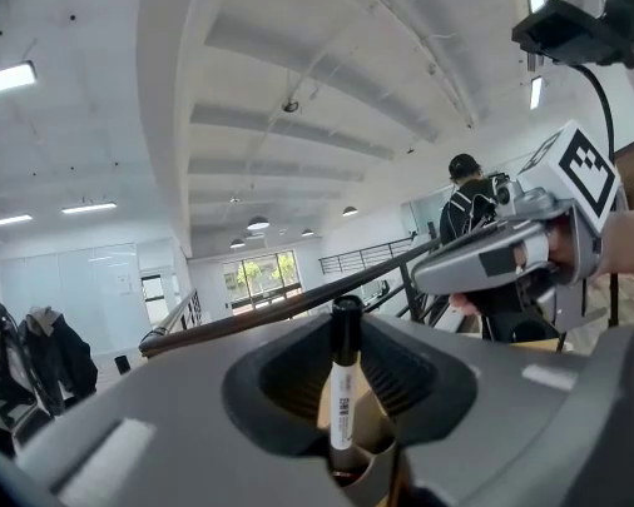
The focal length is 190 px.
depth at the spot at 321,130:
3.4 meters
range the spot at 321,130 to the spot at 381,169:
2.7 meters
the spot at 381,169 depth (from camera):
5.2 meters
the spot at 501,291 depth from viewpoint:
0.1 meters
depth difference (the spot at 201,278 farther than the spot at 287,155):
1.9 meters
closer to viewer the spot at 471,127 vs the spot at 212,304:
the spot at 471,127
